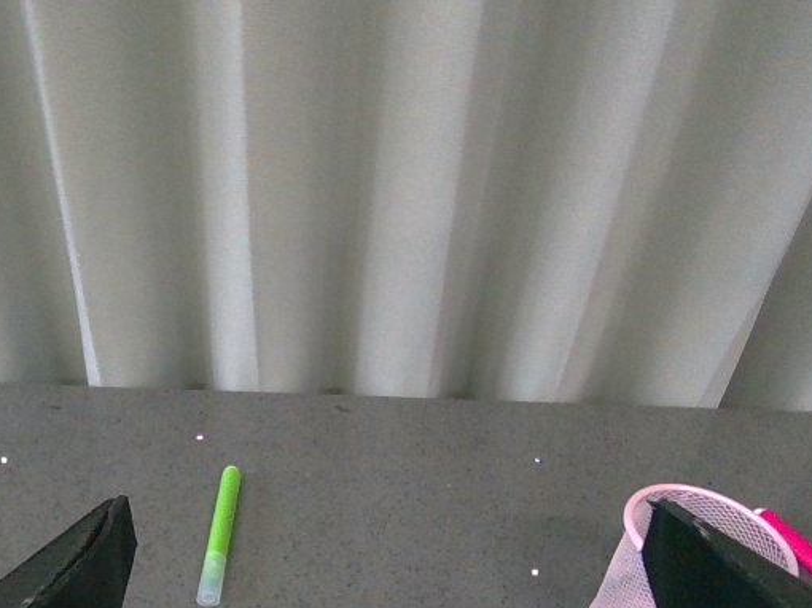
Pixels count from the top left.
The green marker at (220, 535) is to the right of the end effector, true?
No
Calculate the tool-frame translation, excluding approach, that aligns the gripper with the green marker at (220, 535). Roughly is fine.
Go 9 centimetres left and 26 centimetres down.
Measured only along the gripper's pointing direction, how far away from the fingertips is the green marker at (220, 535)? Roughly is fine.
About 28 centimetres along the axis.
